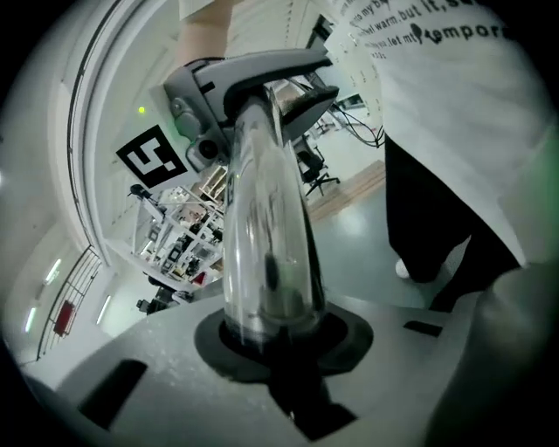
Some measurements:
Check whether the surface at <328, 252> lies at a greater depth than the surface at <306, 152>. No.
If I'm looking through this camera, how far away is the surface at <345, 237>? The surface at <345, 237> sits about 99.9 centimetres away.
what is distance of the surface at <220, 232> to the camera Maybe 198.7 centimetres.
